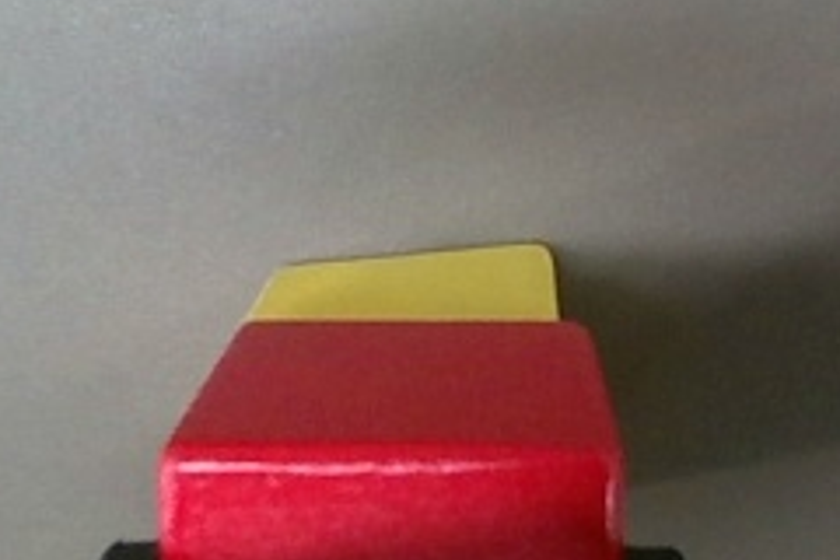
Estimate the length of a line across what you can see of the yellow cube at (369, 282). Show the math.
Physical size ≈ 5.0 cm
Opposite edges: (267, 284), (554, 281)
Size in pixels = √((554 − 267)² + (284 − 281)²) = 287 px
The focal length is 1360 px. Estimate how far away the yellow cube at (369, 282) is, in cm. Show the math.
Depth = focal length × physical size / size in pixels = 1360 × 5.0 / 287 = 23.7 cm
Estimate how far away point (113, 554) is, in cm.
15.3
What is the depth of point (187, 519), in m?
0.149
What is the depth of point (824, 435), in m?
0.247
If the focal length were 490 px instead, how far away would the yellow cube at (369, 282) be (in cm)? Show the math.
Depth = focal length × physical size / size in pixels = 490 × 5.0 / 287 = 8.5 cm
